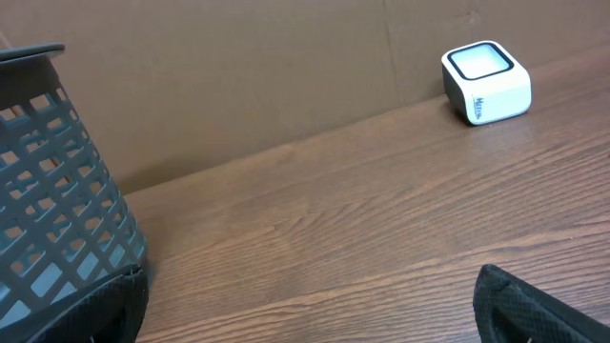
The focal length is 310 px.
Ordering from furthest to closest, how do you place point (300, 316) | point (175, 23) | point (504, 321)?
point (175, 23), point (300, 316), point (504, 321)

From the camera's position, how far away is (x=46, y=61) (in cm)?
28.1

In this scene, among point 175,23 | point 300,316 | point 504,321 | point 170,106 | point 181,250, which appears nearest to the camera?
point 504,321

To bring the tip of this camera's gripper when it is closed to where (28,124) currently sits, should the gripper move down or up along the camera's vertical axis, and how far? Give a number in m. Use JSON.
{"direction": "up", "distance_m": 0.074}

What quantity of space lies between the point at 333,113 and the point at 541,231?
0.42 meters

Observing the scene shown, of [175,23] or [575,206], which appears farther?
[175,23]

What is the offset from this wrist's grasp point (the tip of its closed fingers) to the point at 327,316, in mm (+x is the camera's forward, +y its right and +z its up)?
(178, 20, -94)

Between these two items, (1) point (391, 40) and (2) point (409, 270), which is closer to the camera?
(2) point (409, 270)

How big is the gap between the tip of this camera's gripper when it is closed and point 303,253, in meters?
0.26

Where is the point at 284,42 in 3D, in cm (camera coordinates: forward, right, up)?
(55.8, -4.0, 23.5)

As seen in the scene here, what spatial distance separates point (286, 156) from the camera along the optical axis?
1.916 ft

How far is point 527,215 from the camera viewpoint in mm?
297

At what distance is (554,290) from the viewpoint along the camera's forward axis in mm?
233

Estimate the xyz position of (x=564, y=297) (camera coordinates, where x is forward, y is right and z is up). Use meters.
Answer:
(0.226, 0.191, -0.092)

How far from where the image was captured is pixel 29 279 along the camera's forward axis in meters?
0.23

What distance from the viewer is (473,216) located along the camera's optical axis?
1.042 feet

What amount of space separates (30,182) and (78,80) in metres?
0.44

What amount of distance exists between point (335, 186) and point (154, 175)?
1.465 ft

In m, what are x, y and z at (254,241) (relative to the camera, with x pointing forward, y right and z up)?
(0.396, -0.066, -0.088)

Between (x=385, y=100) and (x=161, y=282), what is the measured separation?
491 mm

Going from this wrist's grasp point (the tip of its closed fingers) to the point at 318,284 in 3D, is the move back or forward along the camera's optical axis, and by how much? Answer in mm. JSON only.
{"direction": "forward", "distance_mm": 211}

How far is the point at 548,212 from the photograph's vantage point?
292 mm

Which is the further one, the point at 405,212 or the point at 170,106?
the point at 170,106

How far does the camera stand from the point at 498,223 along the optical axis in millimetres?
301

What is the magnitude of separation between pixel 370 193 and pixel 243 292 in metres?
0.20

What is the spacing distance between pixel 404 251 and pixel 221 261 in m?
0.22

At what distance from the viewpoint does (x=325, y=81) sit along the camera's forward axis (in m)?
0.59
